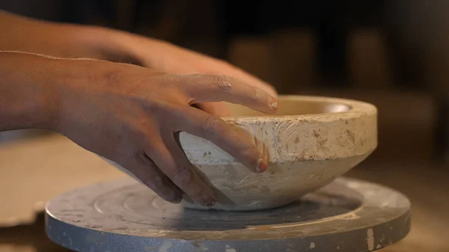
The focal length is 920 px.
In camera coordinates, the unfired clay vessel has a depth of 74 centimeters.
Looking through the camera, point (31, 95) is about 73 centimeters away.
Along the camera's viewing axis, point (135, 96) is 72 centimeters out.
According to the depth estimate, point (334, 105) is 90 centimeters from the camera.
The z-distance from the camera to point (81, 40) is 96 centimeters.
